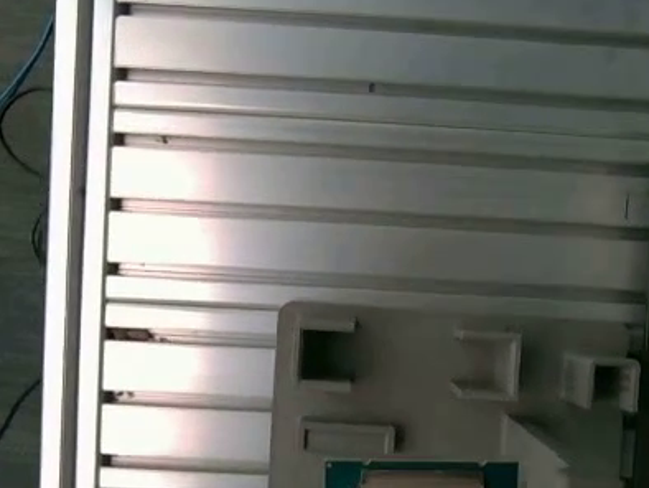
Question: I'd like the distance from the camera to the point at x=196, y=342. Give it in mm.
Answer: 409

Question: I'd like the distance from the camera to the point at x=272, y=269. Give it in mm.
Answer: 407

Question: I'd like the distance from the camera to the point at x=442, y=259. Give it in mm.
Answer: 400

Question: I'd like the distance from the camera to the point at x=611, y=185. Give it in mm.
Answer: 397

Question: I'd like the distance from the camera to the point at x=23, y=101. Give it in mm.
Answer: 1270

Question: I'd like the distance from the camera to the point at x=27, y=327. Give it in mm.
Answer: 1250

